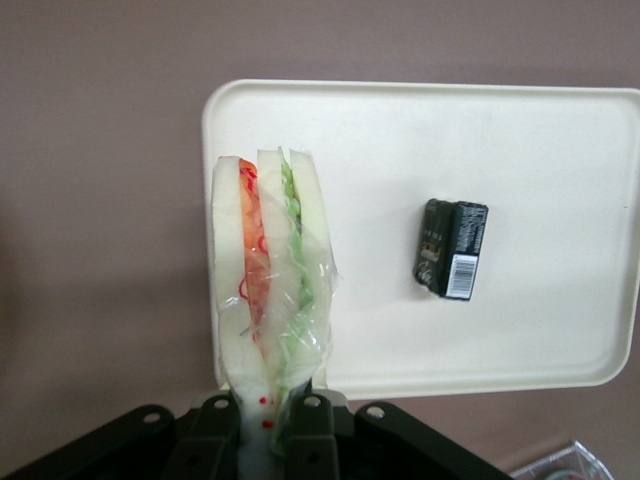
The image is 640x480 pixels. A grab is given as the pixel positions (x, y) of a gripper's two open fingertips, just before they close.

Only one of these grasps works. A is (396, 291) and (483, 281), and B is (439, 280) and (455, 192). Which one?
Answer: A

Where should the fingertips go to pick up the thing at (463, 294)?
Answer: [[426, 296], [458, 191]]

